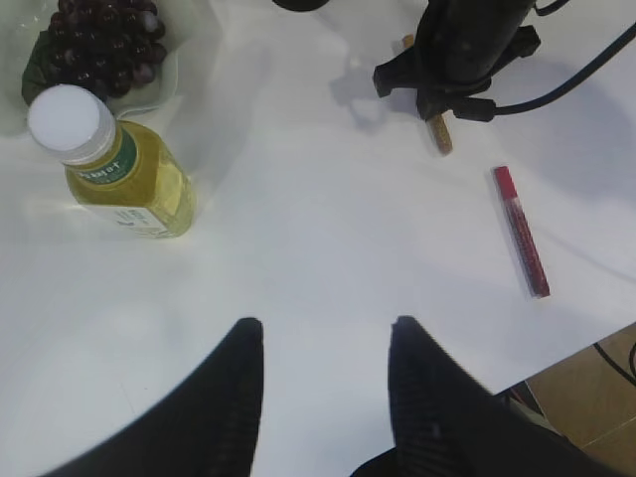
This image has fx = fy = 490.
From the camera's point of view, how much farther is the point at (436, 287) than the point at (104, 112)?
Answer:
around 0.19 m
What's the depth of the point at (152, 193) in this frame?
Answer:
around 0.34 m
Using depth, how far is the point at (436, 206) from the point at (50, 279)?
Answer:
around 0.37 m
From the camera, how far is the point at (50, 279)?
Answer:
around 0.44 m
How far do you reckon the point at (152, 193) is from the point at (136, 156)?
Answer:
around 0.03 m
